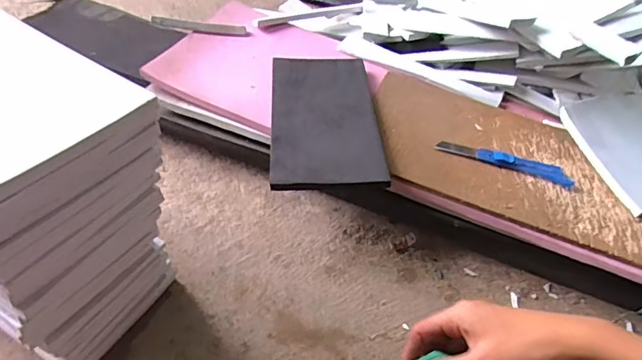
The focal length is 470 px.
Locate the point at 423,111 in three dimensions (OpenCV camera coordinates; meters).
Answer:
(0.158, -0.106, 0.727)

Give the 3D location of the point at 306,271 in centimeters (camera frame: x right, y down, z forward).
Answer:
(-2.0, 12.5, 64.0)

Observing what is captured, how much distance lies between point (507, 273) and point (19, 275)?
587mm

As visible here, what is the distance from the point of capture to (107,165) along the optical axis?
1.218ft

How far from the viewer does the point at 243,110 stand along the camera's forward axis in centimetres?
70.6

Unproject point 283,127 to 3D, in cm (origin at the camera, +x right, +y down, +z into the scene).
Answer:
(-5.3, -7.3, 65.5)

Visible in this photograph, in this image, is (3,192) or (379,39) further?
(379,39)

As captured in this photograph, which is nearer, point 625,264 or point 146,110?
point 146,110

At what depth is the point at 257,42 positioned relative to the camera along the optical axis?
0.818 m

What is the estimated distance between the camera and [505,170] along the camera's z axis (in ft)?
2.192

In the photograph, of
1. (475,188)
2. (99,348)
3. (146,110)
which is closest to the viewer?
(146,110)

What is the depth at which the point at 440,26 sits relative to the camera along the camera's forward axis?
2.686 ft

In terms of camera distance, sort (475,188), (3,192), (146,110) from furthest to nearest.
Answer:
(475,188), (146,110), (3,192)

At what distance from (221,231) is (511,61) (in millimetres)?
540

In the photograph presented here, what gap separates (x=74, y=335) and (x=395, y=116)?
1.631ft

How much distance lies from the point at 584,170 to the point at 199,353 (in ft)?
1.922

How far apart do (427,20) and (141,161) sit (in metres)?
0.621

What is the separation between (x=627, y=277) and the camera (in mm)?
593

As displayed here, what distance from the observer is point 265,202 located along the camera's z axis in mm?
702

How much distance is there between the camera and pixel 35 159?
1.034 feet

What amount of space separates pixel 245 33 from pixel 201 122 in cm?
20.9

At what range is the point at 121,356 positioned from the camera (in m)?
0.540

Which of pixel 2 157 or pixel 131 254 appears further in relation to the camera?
pixel 131 254
